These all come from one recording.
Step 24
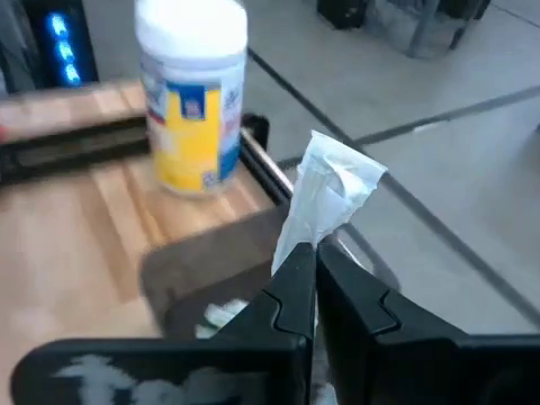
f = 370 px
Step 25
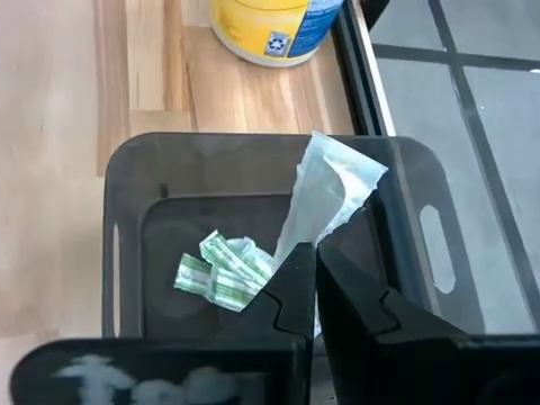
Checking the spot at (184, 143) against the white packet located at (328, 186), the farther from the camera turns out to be the spot at (184, 143).
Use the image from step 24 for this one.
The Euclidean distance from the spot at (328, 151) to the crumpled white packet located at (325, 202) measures 1.5 centimeters.
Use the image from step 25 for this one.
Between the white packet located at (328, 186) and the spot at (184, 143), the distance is 11.9 centimeters.
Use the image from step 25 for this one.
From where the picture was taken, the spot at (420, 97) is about 152.8 centimeters away.
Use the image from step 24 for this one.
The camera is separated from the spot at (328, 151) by 10.2 centimeters.
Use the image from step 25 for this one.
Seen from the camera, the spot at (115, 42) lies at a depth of 29.4 centimeters.
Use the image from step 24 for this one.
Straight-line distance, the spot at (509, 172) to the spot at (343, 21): 191.4 centimeters.
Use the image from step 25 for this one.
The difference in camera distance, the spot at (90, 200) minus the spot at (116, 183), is 7.1 centimeters.
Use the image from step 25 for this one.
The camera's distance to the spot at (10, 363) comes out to 21.4 centimeters.
